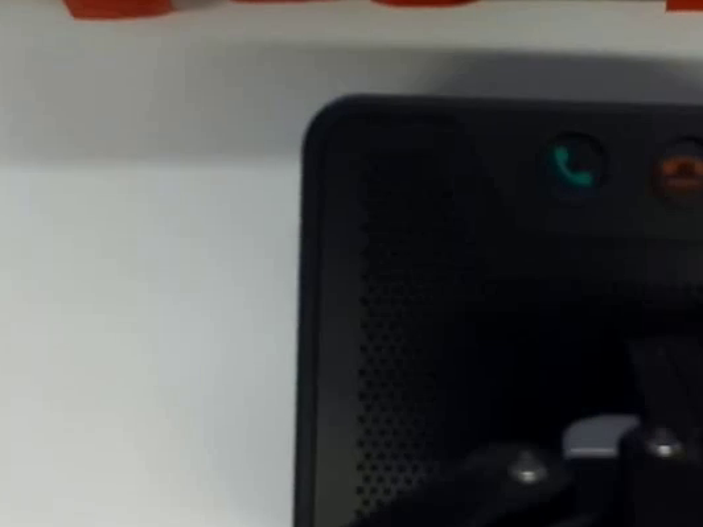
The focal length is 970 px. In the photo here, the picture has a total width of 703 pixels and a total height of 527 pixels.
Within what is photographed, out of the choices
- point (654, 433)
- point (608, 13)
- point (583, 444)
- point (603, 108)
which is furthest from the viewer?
point (608, 13)

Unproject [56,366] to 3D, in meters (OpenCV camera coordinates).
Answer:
(-0.076, 0.027, 0.265)

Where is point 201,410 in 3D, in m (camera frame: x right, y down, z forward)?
(-0.038, 0.038, 0.259)

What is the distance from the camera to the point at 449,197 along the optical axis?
0.580ft

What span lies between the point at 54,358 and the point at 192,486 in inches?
1.92

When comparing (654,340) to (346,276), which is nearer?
(654,340)

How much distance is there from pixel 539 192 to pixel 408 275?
0.028 meters

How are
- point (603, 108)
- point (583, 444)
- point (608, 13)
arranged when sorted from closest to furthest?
point (583, 444), point (603, 108), point (608, 13)

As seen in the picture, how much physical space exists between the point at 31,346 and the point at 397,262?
12.8 cm

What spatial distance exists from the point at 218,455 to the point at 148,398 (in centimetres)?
2.3

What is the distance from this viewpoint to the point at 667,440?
0.123m

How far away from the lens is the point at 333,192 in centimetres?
18.1

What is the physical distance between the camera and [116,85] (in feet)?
0.849

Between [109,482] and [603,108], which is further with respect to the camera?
[109,482]

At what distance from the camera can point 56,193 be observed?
0.861 ft

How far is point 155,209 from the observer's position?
10.19 inches

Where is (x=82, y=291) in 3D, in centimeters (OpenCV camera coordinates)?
(-6.9, 0.7, 26.3)

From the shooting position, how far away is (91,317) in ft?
0.862

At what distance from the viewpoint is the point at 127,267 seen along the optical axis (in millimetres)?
261

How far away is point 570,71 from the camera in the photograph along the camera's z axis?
0.791 feet

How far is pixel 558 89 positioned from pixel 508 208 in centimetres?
7.9

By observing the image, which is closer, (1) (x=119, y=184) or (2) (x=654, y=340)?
(2) (x=654, y=340)
